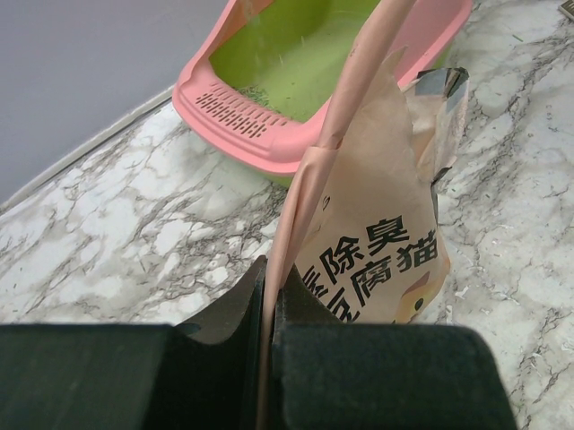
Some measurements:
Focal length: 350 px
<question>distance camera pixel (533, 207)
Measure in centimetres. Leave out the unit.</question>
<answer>37</answer>
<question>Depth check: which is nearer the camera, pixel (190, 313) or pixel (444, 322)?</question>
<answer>pixel (444, 322)</answer>
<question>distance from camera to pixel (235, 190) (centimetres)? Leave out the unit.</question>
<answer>48</answer>
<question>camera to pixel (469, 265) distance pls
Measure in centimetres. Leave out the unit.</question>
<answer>35</answer>
